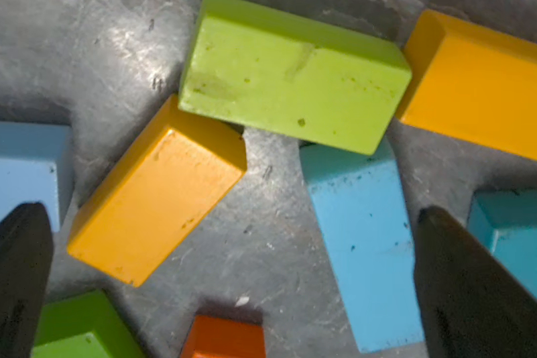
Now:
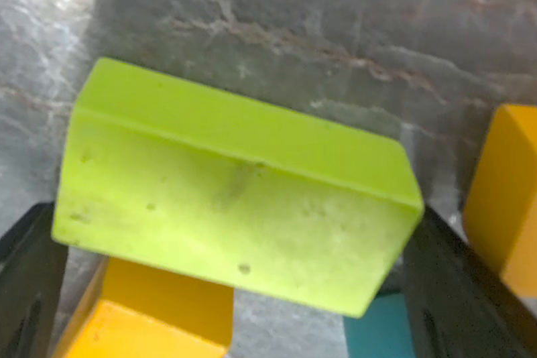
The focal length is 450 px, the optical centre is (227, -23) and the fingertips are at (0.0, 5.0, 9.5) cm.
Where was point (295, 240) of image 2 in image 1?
[335, 101]
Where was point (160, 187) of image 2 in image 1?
[254, 66]
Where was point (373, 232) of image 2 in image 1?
[383, 94]
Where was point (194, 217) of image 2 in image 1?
[273, 87]
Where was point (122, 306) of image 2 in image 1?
[182, 136]
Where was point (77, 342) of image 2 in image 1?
[140, 161]
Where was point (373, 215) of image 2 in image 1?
[384, 82]
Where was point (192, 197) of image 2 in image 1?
[273, 72]
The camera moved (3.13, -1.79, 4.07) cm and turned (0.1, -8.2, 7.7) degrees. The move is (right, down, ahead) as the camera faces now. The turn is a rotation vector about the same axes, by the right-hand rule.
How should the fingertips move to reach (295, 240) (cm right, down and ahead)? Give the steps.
In image 1: (335, 101)
Lens distortion: small
With the camera's turn undone = (335, 101) rotated by (-0.1, 8.2, -7.7) degrees = (423, 87)
Parallax in y = 87 − 240 = -153 px
Pixels from centre = 87 − (-23) = 110 px
Depth = (focal length × move down − pixels from centre × move ahead) ÷ parallax = (450 × (-1.79) − 110 × 4.07) ÷ (-153) = (-805.5 − 447.7) ÷ (-153) = -1253.2 ÷ (-153) = 8.2 cm
Right of the camera ≈ 1.2 cm
Down from the camera ≈ 4.5 cm
From the fingertips = (right, down, depth) − fingertips = (1.2, 4.5, 8.2) − (0.0, 5.0, 9.5) = (1.2, -0.5, -1.3) cm
Between the fingers? maybe
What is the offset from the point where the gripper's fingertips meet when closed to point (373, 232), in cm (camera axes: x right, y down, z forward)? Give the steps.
In image 1: (383, 94)
Lens distortion: small
With the camera's turn undone = (383, 94) rotated by (-0.1, 8.2, -7.7) degrees = (475, 75)
Parallax in y = 75 − 232 = -157 px
Pixels from centre = 75 − (-23) = 98 px
Depth = (focal length × move down − pixels from centre × move ahead) ÷ parallax = (450 × (-1.79) − 98 × 4.07) ÷ (-157) = (-805.5 − 398.86) ÷ (-157) = -1204.36 ÷ (-157) = 7.7 cm
Right of the camera ≈ 2.5 cm
Down from the camera ≈ 4.1 cm
From the fingertips = (right, down, depth) − fingertips = (2.5, 4.1, 7.7) − (0.0, 5.0, 9.5) = (2.5, -0.9, -1.8) cm
Between the fingers? maybe
